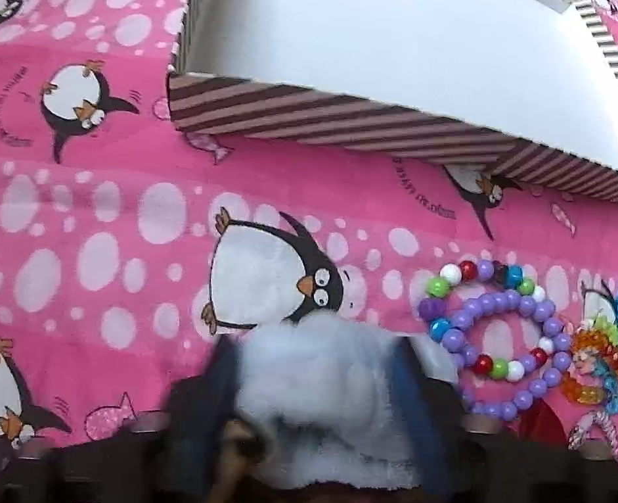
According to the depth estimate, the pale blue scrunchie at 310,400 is 4 inches from the camera.
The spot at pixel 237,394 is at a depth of 4 inches.
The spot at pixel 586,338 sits 6 inches from the camera.
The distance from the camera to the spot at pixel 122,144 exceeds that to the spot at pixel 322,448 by 2 inches.
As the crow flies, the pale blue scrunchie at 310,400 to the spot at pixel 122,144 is 5 inches.
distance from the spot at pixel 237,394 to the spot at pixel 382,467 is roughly 2 inches
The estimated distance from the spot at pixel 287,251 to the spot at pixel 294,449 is 3 inches.
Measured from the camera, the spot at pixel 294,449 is 4 inches away.
